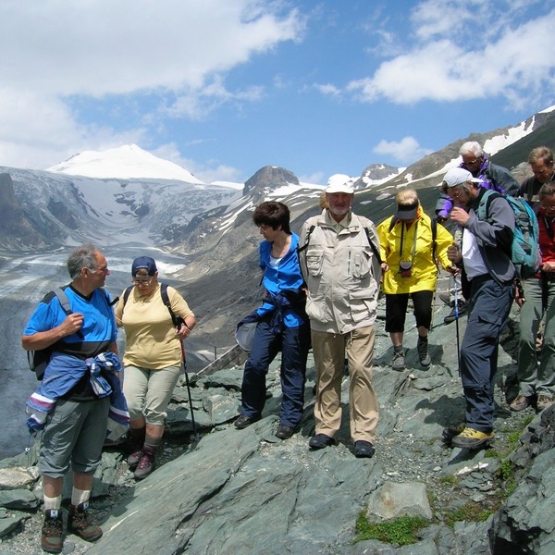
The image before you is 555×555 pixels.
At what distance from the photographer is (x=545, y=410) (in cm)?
508

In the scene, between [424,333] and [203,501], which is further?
[424,333]

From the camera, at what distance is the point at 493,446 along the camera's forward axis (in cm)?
561

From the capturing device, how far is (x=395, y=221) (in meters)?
7.75

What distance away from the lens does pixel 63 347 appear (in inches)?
210

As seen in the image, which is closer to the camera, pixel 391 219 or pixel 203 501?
pixel 203 501

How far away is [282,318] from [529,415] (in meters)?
2.92

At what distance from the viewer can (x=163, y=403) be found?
6.51 metres

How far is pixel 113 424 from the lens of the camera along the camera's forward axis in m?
5.82

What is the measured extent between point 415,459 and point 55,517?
3.62m

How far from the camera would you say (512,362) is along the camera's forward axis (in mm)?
7668

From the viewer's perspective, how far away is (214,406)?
27.8 ft

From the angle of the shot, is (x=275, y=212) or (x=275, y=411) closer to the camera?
(x=275, y=212)

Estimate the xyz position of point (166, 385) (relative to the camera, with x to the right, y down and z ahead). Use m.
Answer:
(-1.29, 1.25, 6.55)

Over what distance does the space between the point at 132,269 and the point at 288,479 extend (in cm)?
299

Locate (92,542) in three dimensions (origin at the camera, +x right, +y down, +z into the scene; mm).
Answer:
(-1773, 2534, 5406)

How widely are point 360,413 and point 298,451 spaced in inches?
31.6

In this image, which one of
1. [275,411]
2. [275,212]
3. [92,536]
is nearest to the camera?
[92,536]

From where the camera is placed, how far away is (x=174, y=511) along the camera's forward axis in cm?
538

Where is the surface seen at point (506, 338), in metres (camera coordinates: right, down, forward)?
(3.32, 0.88, 8.21)

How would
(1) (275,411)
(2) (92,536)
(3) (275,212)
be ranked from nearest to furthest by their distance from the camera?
(2) (92,536), (3) (275,212), (1) (275,411)

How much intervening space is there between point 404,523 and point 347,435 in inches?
67.5

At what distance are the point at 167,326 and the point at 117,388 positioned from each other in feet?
3.76
